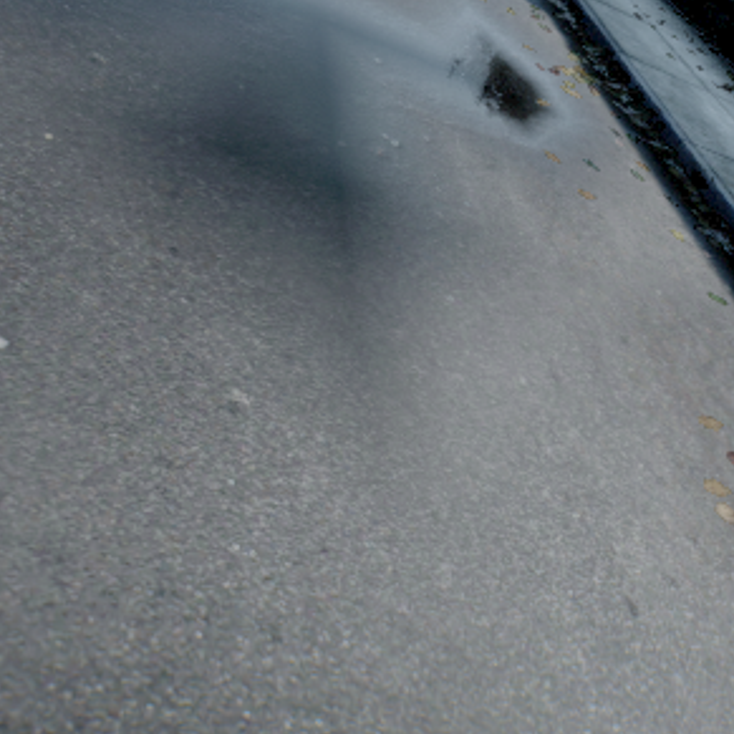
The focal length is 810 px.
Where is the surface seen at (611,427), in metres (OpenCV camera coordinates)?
(1.26, 0.27, 4.31)

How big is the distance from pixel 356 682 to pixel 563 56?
24.1 ft

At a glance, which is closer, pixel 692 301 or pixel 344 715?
pixel 344 715

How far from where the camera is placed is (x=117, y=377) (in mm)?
3096

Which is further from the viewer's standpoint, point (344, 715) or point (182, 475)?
point (182, 475)

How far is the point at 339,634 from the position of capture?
9.47 ft

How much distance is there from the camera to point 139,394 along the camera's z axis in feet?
10.1

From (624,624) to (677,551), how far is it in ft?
2.00

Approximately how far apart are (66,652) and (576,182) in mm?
5008

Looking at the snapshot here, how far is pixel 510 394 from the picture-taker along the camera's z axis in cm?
410

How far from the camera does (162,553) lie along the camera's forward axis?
2.77m

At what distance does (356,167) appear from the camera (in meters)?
4.85

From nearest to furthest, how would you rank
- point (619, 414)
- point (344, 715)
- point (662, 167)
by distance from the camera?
1. point (344, 715)
2. point (619, 414)
3. point (662, 167)

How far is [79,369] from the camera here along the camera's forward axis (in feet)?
9.97

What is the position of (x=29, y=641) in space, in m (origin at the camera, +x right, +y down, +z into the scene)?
(-0.93, 0.72, 2.43)

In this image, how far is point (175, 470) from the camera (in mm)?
2970

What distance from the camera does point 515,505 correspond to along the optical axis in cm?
363

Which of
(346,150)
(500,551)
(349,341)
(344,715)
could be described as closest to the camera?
(344,715)

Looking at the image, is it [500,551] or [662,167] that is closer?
[500,551]

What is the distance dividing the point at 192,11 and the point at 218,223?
7.32ft

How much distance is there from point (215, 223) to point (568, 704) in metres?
2.48

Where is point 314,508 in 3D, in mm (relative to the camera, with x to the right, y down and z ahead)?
(-193, 483, 3145)

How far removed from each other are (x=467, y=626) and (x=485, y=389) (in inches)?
48.3
